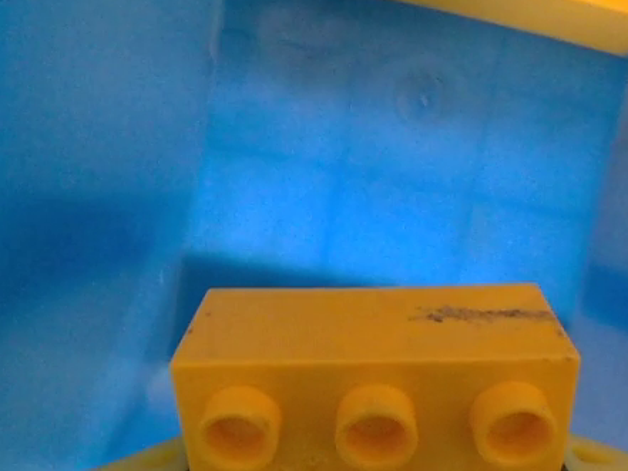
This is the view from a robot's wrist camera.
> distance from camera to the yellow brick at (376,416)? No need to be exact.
About 0.07 metres.
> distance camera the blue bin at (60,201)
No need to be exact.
About 0.09 metres.
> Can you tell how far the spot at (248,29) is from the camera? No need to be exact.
About 0.16 metres.
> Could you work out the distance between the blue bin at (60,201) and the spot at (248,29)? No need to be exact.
About 0.09 metres.
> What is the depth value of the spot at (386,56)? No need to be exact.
About 0.17 metres.
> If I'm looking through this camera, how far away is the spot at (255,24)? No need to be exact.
About 0.16 metres.
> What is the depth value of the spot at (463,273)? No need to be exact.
About 0.17 metres.
